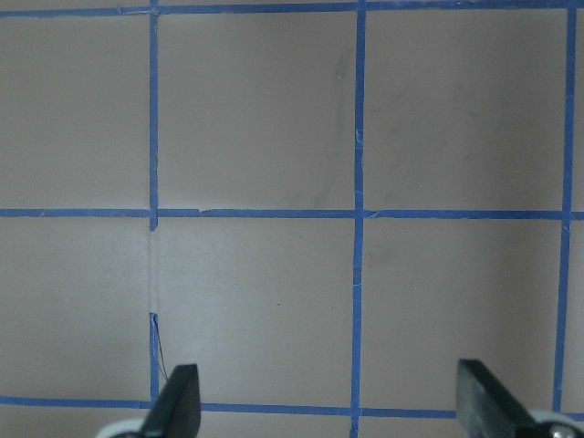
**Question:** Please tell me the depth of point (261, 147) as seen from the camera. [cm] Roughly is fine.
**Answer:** around 50 cm

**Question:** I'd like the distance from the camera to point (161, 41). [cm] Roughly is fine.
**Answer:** around 50 cm

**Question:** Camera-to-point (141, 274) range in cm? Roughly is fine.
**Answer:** around 52 cm

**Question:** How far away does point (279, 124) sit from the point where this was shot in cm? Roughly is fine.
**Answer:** around 50 cm

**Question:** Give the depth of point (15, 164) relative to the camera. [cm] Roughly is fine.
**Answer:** around 52 cm

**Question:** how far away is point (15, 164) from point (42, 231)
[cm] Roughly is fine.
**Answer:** around 9 cm

